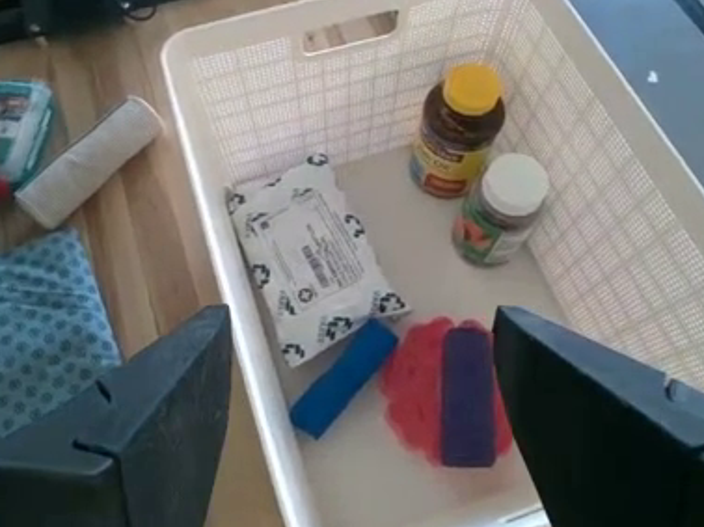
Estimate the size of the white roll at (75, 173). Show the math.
True size ≈ 16.0 cm
Edges: (31, 215), (150, 106)
Size in pixels = √((150 − 31)² + (215 − 106)²) = 161 px
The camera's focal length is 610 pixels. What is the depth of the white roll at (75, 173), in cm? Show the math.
Depth = focal length × true size / size in pixels = 610 × 16.0 / 161 = 60.6 cm
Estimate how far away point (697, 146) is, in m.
1.707
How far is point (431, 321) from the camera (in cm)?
53.5
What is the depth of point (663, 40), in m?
1.897
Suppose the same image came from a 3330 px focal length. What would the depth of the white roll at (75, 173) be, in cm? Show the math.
Depth = focal length × true size / size in pixels = 3330 × 16.0 / 161 = 330.9 cm
